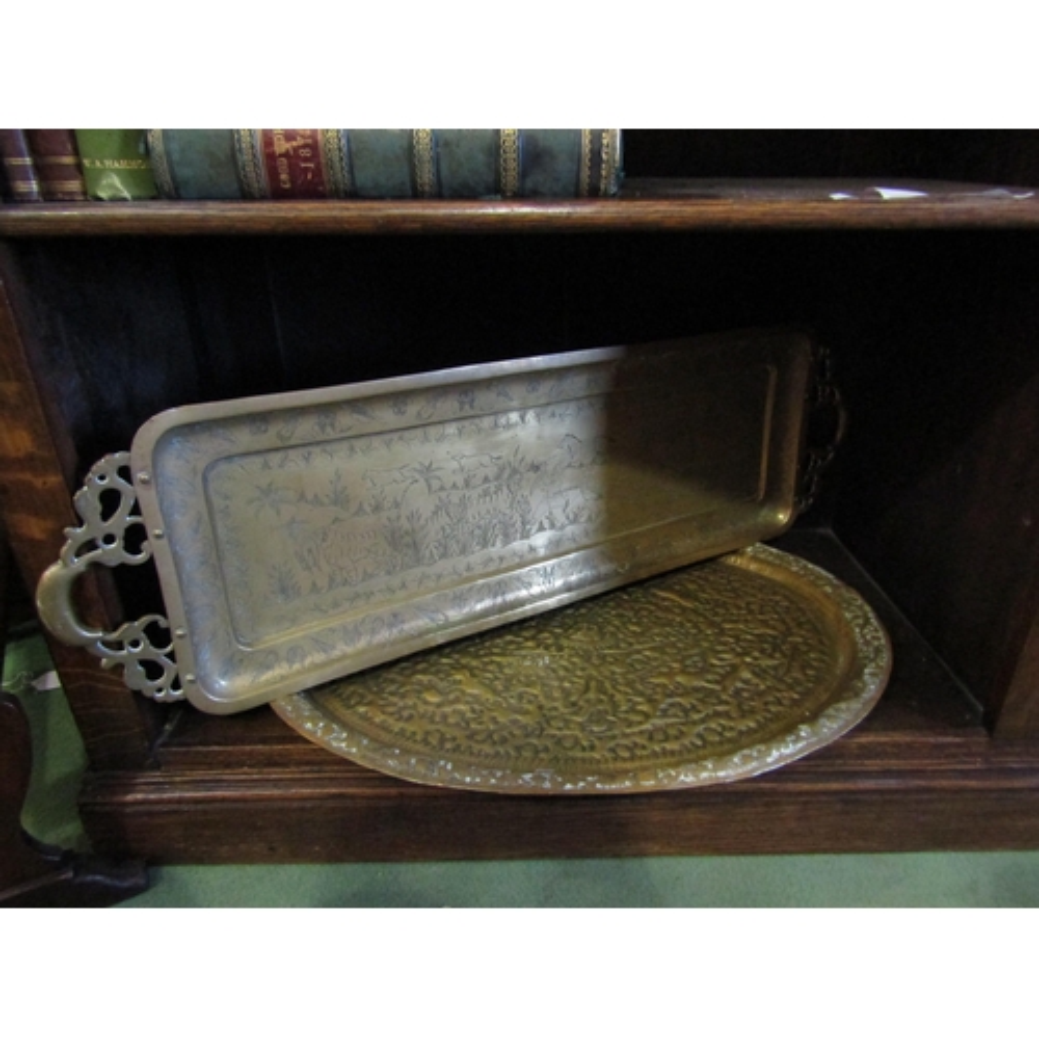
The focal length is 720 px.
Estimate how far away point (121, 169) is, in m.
0.553
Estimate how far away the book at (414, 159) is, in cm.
55.3
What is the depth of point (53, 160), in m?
0.542
